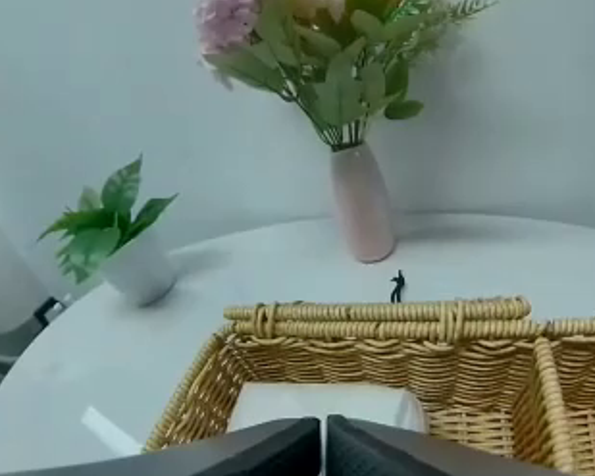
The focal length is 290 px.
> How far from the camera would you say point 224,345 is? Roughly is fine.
I'd say 18 cm.
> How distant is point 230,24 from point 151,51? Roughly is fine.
Estimated: 35 cm.
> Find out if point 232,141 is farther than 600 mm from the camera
no
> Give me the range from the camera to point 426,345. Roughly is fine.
Roughly 13 cm.
